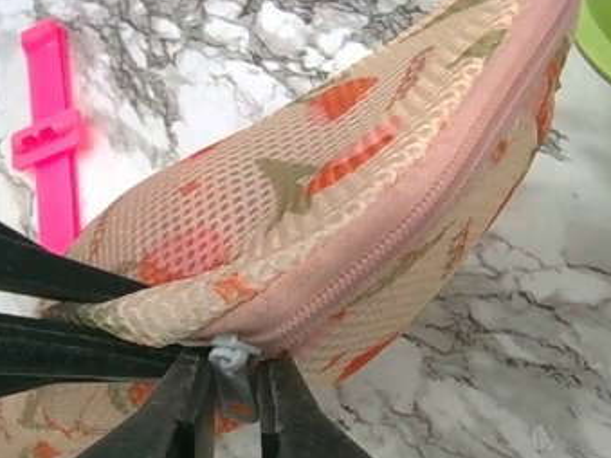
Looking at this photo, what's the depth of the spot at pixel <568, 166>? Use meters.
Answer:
Approx. 0.333 m.
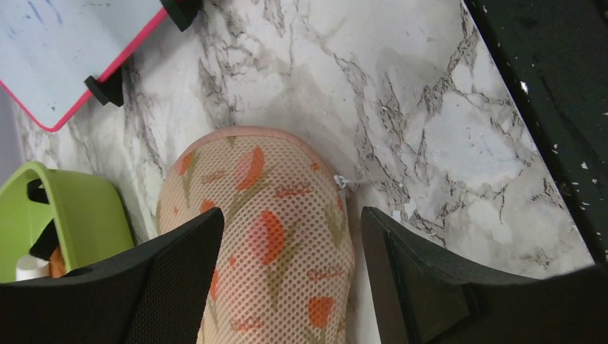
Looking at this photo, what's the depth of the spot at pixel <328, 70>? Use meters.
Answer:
Approx. 0.221 m.
